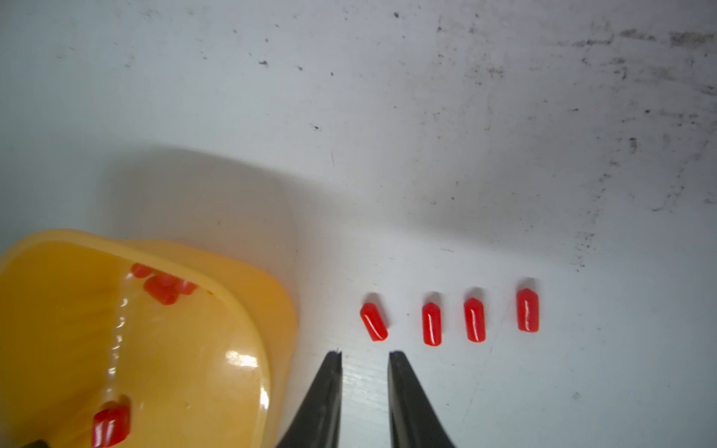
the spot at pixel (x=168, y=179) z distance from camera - 18 centimeters
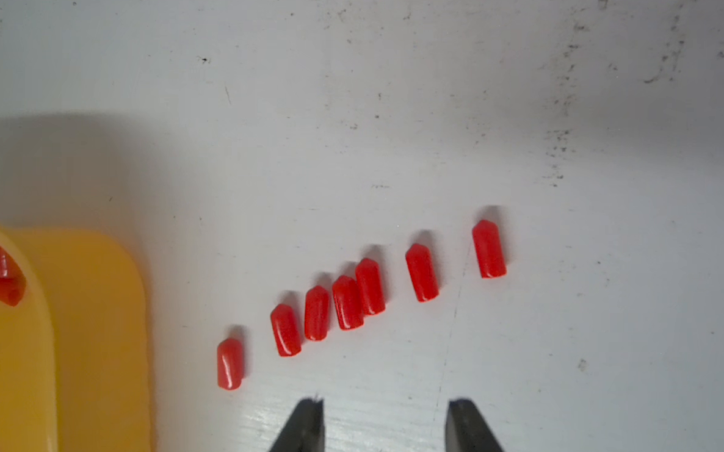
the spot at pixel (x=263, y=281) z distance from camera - 22 centimeters
